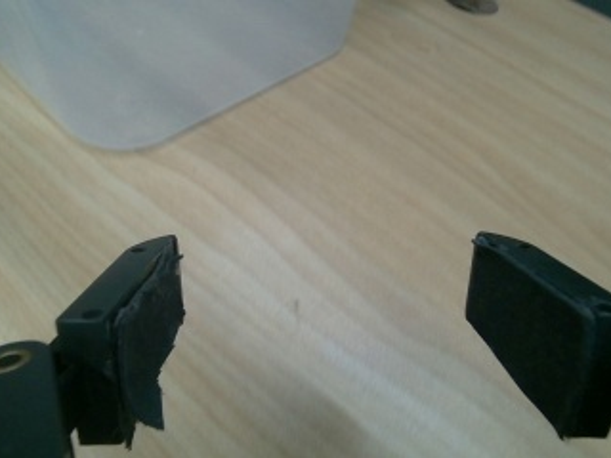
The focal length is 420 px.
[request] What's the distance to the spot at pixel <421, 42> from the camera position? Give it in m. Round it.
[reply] 0.28 metres or so.
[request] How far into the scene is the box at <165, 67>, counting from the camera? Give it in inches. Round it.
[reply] I'd estimate 7 inches.
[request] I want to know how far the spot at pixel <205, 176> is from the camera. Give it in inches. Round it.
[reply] That's 7 inches.
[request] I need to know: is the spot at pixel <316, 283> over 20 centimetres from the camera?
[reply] no
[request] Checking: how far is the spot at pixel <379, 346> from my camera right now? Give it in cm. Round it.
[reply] Around 15 centimetres.
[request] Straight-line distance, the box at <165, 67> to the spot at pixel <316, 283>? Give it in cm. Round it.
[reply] ~11 centimetres
